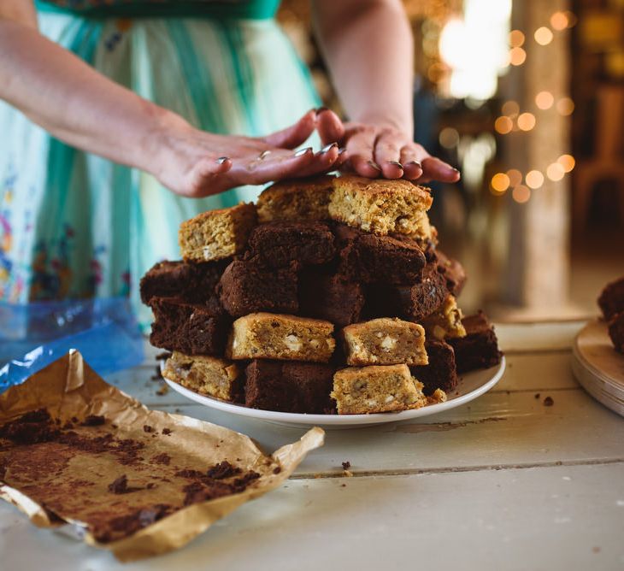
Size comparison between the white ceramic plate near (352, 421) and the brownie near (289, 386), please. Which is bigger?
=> Physically, out of the brownie near (289, 386) and the white ceramic plate near (352, 421), the larger is the white ceramic plate.
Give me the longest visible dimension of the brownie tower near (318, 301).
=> Along its longest axis, the brownie tower near (318, 301) measures 26.8 cm.
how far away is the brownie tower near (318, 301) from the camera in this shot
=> The image puts the brownie tower near (318, 301) at a depth of 83.5 cm.
